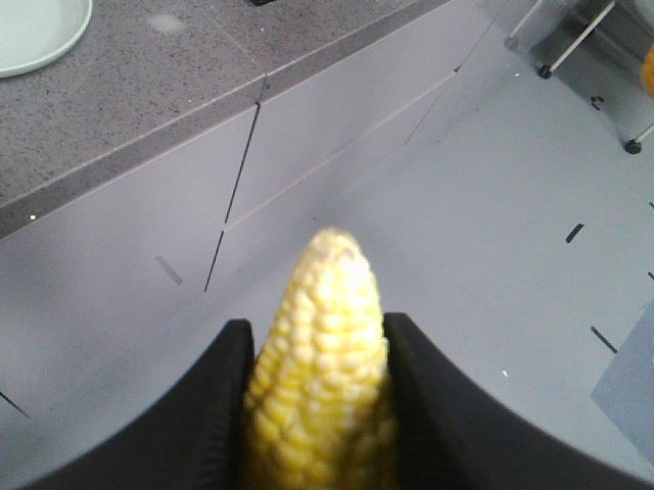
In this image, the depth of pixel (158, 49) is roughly 51.8 cm.
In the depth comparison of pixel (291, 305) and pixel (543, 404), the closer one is pixel (291, 305).
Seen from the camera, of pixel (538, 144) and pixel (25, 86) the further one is pixel (538, 144).
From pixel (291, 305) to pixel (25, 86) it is 45.8 cm.
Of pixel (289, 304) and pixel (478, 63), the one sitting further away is pixel (478, 63).
